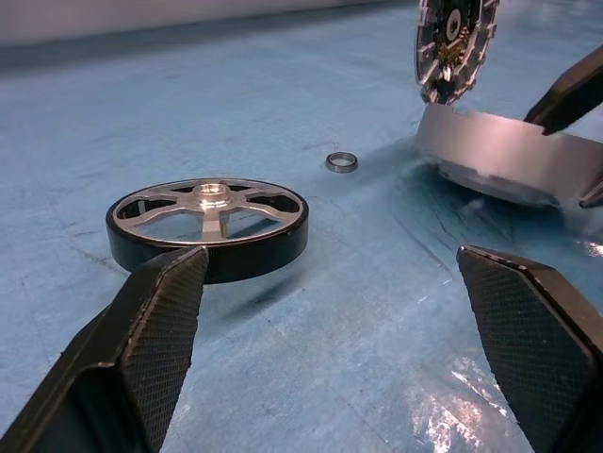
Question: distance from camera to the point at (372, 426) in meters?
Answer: 0.112

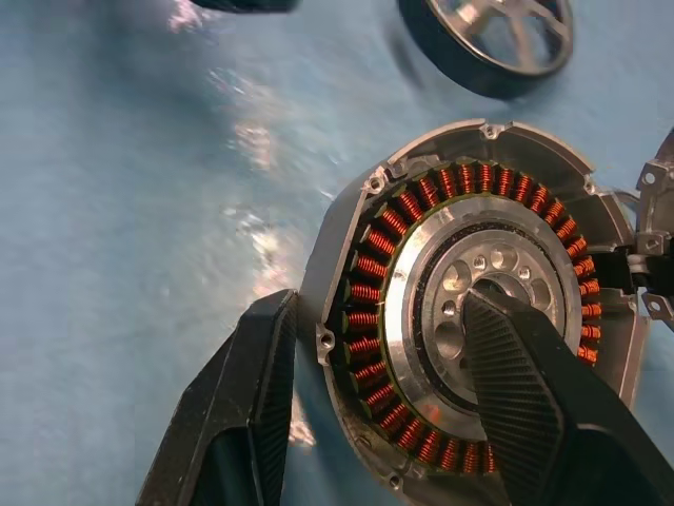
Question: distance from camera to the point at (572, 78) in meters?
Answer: 0.199

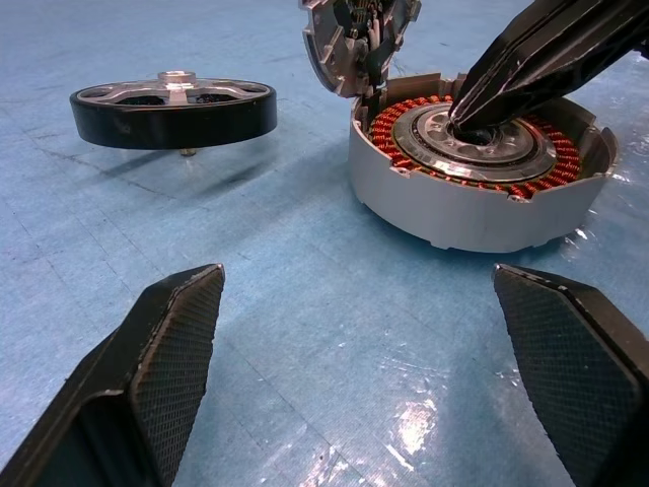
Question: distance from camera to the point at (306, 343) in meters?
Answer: 0.114

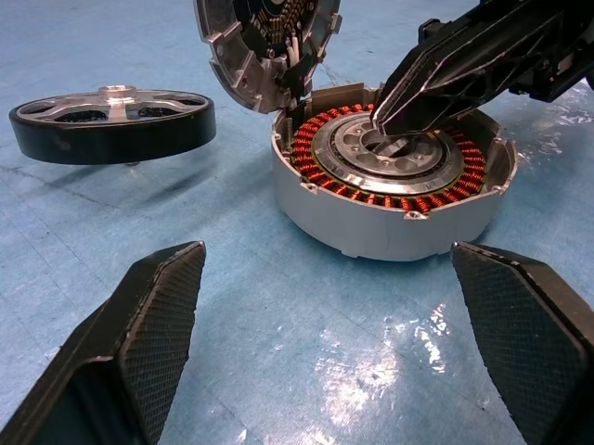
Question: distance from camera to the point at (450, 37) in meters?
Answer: 0.127

